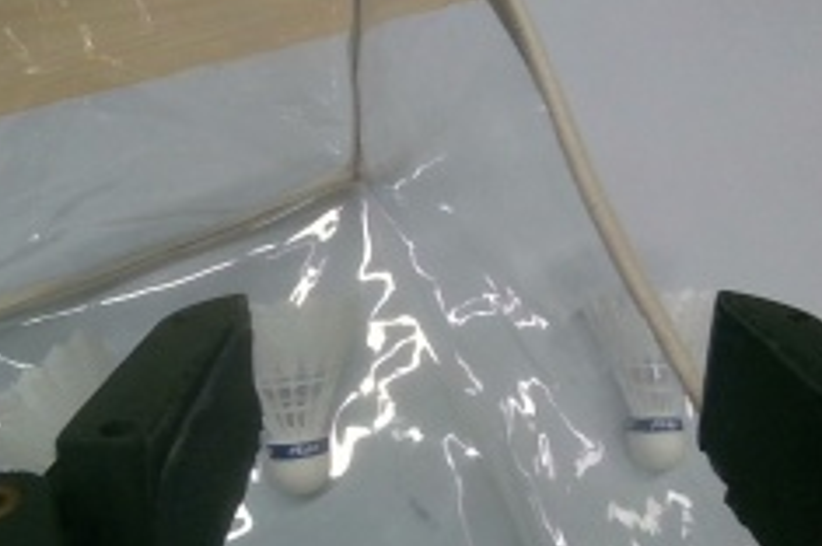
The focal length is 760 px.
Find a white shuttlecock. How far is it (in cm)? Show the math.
Location: (648, 386)
Edges: (616, 297), (671, 467)
Apparent size = √((671 - 616)² + (467 - 297)²) = 179 px
Actual size ≈ 7.8 cm
Distance from the camera = focal length · actual size / apparent size = 760 · 7.8 / 179 = 33.1 cm
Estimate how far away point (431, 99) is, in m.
0.399
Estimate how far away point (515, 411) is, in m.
0.348
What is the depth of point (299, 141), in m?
0.376
